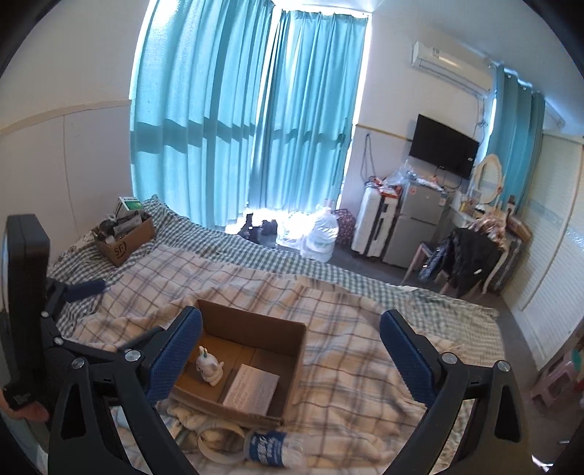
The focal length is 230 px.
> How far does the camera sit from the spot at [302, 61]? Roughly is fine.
1.7 m.
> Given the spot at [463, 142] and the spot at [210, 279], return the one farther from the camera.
The spot at [463, 142].
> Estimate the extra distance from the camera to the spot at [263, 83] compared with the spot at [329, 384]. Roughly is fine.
1.4 m.
